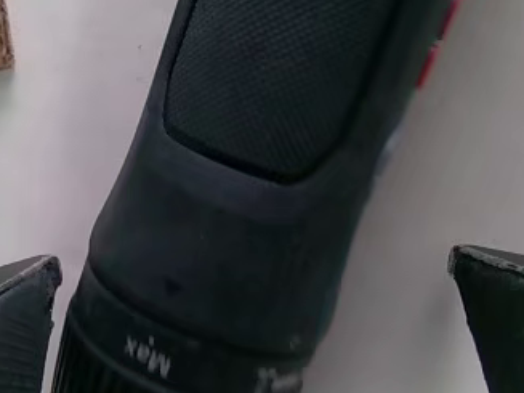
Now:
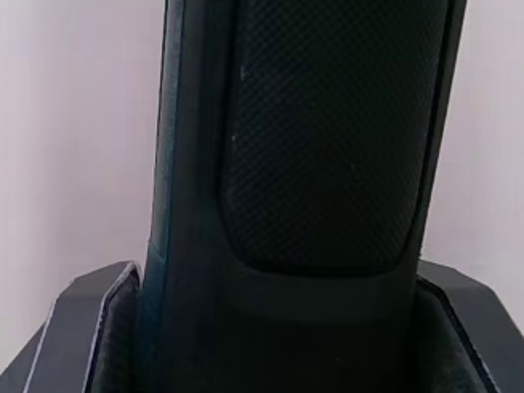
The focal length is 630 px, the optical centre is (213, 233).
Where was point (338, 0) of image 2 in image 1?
moved
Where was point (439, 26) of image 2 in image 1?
on the gripper
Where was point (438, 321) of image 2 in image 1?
on the gripper
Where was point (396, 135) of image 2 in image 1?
on the gripper
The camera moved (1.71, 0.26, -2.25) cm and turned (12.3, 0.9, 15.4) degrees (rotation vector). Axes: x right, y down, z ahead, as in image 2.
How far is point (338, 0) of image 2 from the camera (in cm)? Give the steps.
Same point in image 1: it moved, so can't triangulate
Depth by eye ≈ 6.3 cm
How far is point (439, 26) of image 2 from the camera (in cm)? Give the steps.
Same point in image 1: it moves with the camera, so can't triangulate
Depth by eye ≈ 6.9 cm
